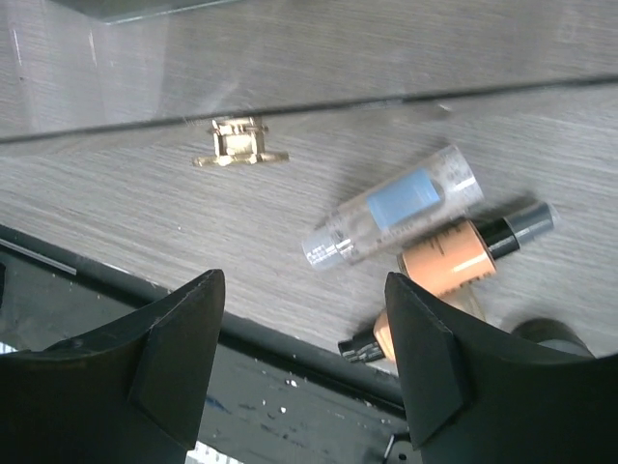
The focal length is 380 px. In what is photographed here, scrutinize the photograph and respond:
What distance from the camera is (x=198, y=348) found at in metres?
0.11

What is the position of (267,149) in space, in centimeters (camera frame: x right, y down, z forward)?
(-3.2, -6.1, 28.2)

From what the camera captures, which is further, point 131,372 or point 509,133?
point 509,133

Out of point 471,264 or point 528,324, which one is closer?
point 471,264

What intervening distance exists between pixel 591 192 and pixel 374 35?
16.8 cm

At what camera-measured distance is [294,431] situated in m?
0.32

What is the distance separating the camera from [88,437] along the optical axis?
0.06m

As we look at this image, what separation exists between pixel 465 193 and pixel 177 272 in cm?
24.0

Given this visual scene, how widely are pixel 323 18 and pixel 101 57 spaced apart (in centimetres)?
18.9

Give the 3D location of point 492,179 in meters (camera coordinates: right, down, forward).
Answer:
(0.118, -0.034, 0.244)

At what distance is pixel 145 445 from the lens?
8.0 centimetres

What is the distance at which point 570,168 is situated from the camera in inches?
9.06

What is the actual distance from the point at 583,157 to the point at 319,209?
0.17 meters

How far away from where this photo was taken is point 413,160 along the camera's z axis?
0.26 m

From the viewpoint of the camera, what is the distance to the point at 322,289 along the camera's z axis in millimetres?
292

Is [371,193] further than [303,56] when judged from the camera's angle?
No

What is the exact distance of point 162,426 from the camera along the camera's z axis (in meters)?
0.09

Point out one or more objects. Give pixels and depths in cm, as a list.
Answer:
- bottle (390, 220): 22.8 cm
- tube (463, 253): 22.4 cm
- jar (550, 333): 23.4 cm
